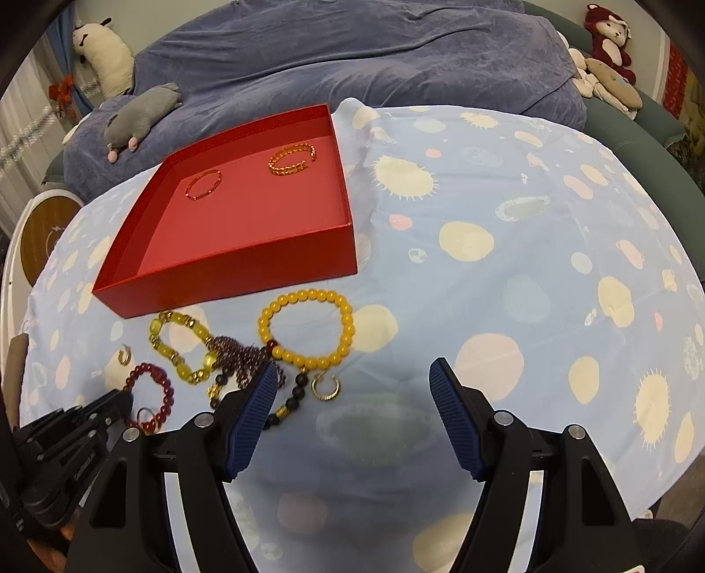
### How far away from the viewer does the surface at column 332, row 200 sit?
244 millimetres

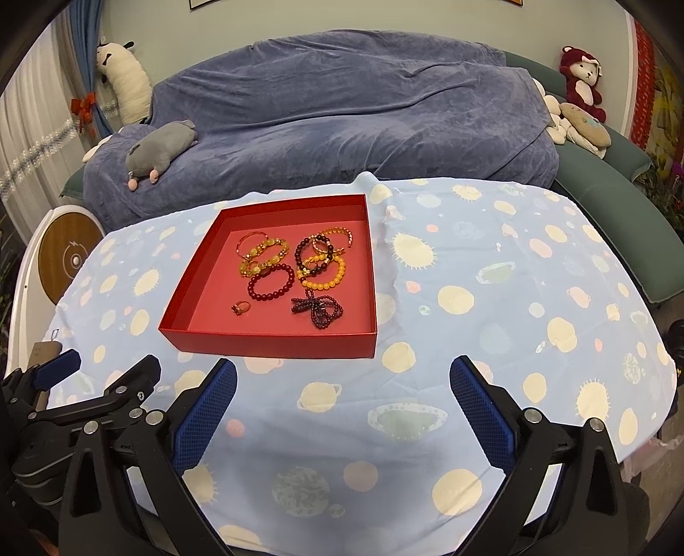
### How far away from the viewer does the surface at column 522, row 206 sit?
434 millimetres

